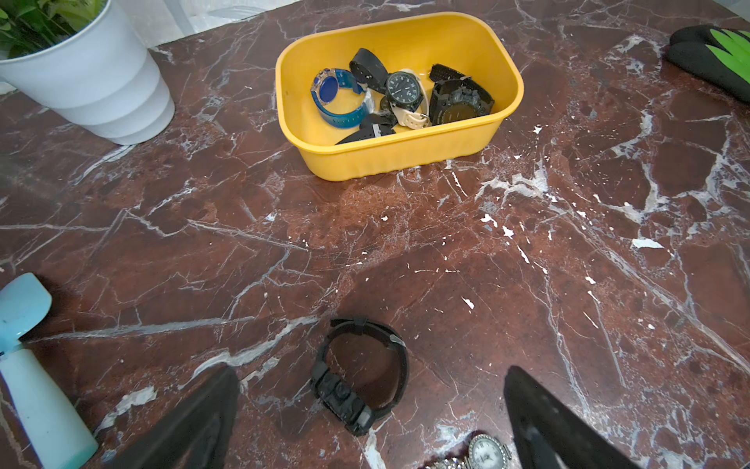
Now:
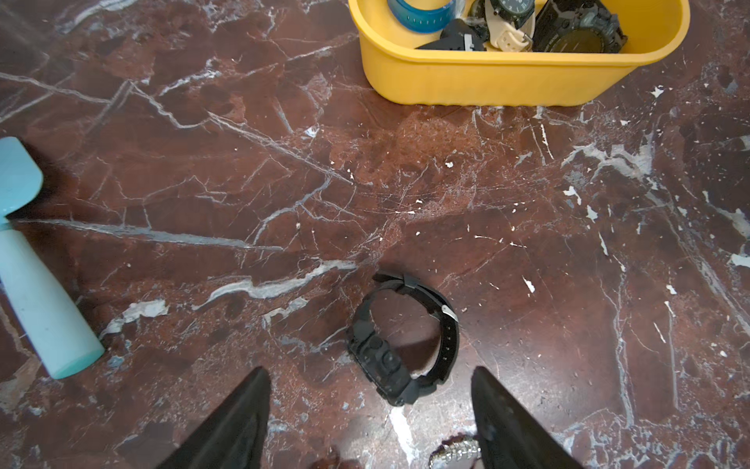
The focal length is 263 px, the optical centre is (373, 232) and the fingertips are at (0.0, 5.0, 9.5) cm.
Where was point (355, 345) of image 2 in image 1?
[313, 384]
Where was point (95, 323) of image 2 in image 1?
[91, 422]
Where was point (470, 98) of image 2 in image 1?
[390, 166]
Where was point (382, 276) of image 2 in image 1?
[335, 321]
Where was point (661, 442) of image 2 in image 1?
[620, 424]
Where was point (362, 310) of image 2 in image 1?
[320, 354]
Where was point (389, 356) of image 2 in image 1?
[339, 386]
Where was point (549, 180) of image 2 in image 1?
[467, 213]
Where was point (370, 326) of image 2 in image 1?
[326, 366]
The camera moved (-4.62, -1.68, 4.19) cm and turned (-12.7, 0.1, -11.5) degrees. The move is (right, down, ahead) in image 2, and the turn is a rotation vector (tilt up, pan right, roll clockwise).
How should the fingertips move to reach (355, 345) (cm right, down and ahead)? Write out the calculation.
Same point in image 1: (313, 384)
Lens distortion: small
With the camera's turn undone = (313, 384) rotated by (12.7, -0.1, 11.5) degrees = (297, 301)
Disparity in x = 297 − 355 = -58 px
Pixels from centre = 297 − 373 = -76 px
Depth = (focal length × move right − pixels from centre × move ahead) / disparity = (263 × (-4.62) − (-76) × 4.19) / (-58) = (-1215.06 − (-318.44)) / (-58) = -896.62 / (-58) = 15.5 cm
Right of the camera ≈ -1.1 cm
Down from the camera ≈ 6.2 cm
From the fingertips = (right, down, depth) − fingertips = (-1.1, 6.2, 15.5) − (0.0, 5.0, 9.5) = (-1.1, 1.2, 6.0) cm
Would closing now pinch that exact spot? no
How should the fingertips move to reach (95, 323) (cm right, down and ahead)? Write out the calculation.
Same point in image 1: (91, 422)
Lens distortion: small, but non-square pixels can throw off triangulation
Estimated depth ≈ 19.4 cm
Right of the camera ≈ -20.6 cm
Down from the camera ≈ 6.3 cm
From the fingertips = (right, down, depth) − fingertips = (-20.6, 6.3, 19.4) − (0.0, 5.0, 9.5) = (-20.6, 1.3, 9.9) cm
Would closing now pinch that exact spot? no
